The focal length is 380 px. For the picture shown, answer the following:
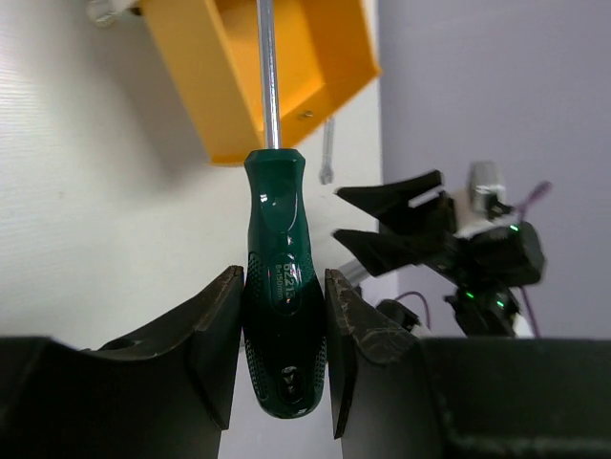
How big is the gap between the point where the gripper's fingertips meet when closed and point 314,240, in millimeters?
503

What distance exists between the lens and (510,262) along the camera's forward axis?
16.62 inches

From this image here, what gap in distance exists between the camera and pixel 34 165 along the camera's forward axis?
0.315 meters

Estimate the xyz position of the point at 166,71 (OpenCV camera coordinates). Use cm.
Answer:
(-14.3, -17.6, 40.4)

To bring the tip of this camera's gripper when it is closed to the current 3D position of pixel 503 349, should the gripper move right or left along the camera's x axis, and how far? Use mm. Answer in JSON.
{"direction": "right", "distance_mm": 24}

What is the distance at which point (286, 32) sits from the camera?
0.404m

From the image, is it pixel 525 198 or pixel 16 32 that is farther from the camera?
pixel 525 198

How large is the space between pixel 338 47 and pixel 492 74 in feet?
1.463

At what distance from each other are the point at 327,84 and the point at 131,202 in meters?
0.262

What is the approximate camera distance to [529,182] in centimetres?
71.4

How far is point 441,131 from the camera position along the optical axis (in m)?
0.788

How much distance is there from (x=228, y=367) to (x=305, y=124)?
0.296 metres

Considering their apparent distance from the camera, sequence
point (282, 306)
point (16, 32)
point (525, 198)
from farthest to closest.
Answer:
point (525, 198) > point (16, 32) > point (282, 306)

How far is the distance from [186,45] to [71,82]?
0.142 metres

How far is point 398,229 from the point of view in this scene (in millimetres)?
465

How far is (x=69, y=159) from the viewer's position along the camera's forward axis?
335 mm

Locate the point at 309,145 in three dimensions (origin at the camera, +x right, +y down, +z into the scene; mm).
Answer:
(19, -144, 619)

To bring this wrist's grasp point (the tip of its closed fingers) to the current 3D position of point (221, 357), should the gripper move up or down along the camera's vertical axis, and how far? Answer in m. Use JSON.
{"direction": "down", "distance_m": 0.018}

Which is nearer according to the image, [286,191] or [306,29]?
[286,191]

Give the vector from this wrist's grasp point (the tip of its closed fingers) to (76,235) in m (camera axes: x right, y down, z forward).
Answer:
(-0.201, -0.014, 0.197)

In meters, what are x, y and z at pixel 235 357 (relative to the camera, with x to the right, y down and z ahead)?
(-0.021, 0.042, 0.127)

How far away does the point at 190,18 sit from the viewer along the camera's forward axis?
0.807ft

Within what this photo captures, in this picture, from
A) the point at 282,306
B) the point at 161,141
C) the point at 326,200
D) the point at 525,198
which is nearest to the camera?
the point at 282,306

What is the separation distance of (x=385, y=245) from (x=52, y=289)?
329 millimetres

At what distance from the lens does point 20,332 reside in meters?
0.316

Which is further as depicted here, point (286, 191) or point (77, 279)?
point (77, 279)

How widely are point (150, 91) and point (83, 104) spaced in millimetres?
72
